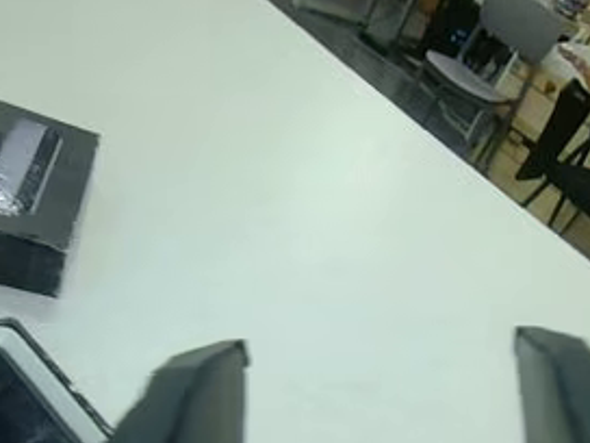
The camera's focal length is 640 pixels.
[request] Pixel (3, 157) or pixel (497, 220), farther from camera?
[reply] Pixel (497, 220).
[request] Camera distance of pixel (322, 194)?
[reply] 48.9cm.
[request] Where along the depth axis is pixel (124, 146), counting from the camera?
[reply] 43.0cm.
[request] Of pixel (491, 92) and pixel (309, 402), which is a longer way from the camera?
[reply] Pixel (491, 92).
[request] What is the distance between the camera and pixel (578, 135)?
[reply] 255.0cm.
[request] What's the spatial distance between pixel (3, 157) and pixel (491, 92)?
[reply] 256.4cm.
